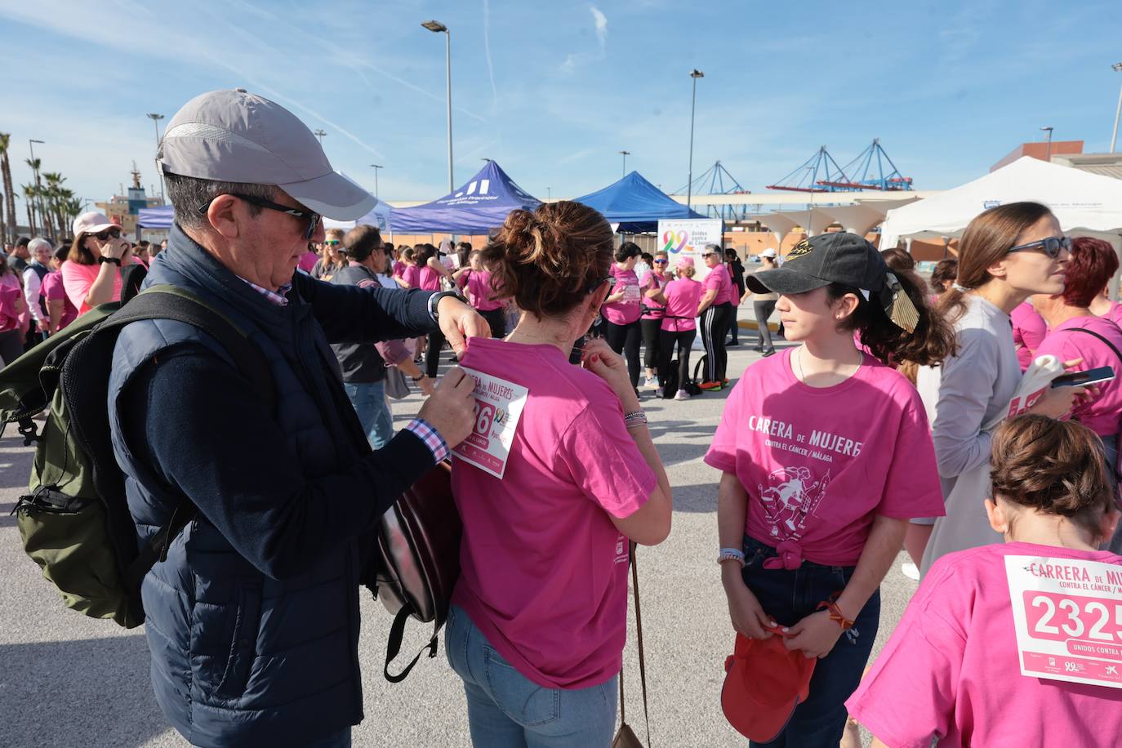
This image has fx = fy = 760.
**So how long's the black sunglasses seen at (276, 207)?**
157 mm

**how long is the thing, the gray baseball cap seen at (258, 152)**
268 mm

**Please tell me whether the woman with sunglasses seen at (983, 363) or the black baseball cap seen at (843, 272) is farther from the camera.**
the woman with sunglasses

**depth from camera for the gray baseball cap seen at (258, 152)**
914 mm

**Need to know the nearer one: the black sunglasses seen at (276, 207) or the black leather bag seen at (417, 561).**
the black sunglasses

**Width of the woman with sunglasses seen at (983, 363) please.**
336 mm

